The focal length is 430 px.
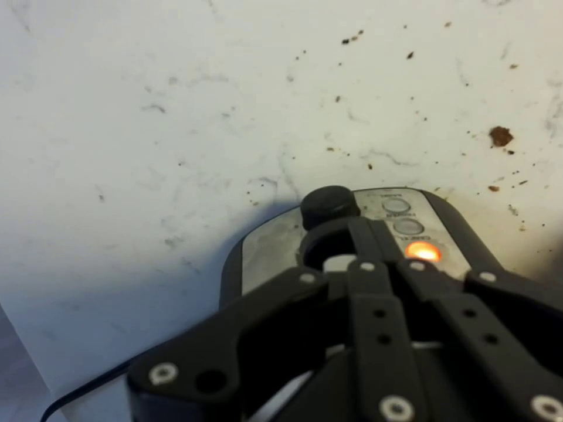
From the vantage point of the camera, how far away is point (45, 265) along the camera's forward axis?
266 mm

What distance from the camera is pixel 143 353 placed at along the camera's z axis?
0.303 metres

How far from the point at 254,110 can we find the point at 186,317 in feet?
0.487

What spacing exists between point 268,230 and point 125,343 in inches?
5.71

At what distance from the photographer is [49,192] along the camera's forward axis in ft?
0.800

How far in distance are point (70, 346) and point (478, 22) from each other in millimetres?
317

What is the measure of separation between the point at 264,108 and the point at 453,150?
111 mm

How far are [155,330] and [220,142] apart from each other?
0.143 metres

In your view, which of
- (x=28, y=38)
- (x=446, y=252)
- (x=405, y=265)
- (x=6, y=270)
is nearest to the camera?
(x=405, y=265)

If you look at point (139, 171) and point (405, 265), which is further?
point (139, 171)

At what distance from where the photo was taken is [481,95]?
230 mm

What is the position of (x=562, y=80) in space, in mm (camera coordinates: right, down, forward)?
(151, -71, 228)

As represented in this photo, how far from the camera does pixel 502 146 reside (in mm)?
245

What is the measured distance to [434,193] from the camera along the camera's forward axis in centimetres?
25.6

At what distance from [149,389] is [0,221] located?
218mm

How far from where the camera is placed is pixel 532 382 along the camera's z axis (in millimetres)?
73

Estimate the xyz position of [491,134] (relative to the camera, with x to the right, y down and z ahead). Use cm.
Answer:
(11.9, -4.3, 24.1)

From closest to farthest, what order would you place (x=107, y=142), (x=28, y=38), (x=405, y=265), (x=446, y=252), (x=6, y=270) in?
(x=405, y=265) < (x=446, y=252) < (x=28, y=38) < (x=107, y=142) < (x=6, y=270)

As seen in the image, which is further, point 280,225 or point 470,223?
point 470,223

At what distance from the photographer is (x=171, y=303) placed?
0.284 meters

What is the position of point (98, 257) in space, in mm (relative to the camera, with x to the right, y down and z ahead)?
(-111, 28, 265)

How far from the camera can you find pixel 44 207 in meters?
0.248
